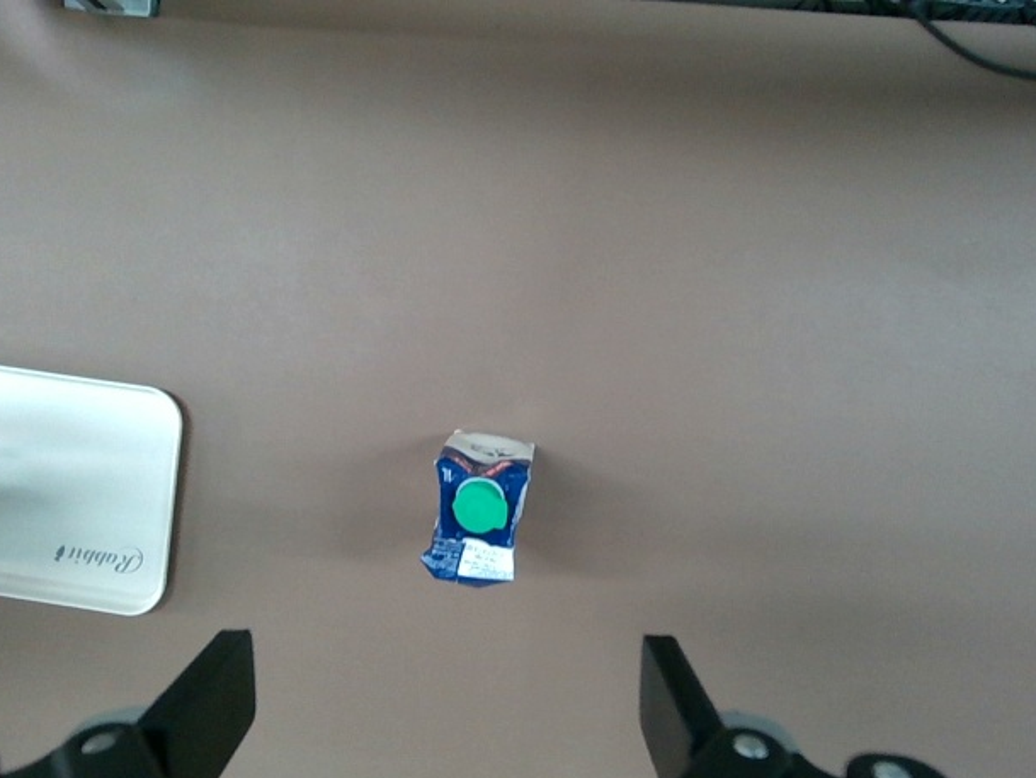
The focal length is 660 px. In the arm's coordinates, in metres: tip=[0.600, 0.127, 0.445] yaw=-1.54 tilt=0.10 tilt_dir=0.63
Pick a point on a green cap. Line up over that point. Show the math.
Green cap: pixel (480, 506)
Going straight down, the gripper lands at: (501, 493)
Gap right in the image ≈ -0.013 m
Gap up in the image ≈ -0.009 m
Image right, in the arm's axes = (cos(yaw), sin(yaw)) = (cos(-1.54), sin(-1.54)) = (0.031, -1.000)
Image up, in the arm's axes = (-sin(yaw), cos(yaw)) = (1.000, 0.031)
Move = gap right × image right + gap up × image up = -0.013 × (0.031, -1.000) + (-0.009) × (1.000, 0.031) = (-0.009, 0.013) m
Goal = tip + move = (0.600, 0.127) + (-0.009, 0.013) = (0.591, 0.140) m
Length of the move = √((-0.009)² + 0.013²) = 0.016 m
Lined up to begin with (within 0.02 m)? 0.016 < 0.02, so yes
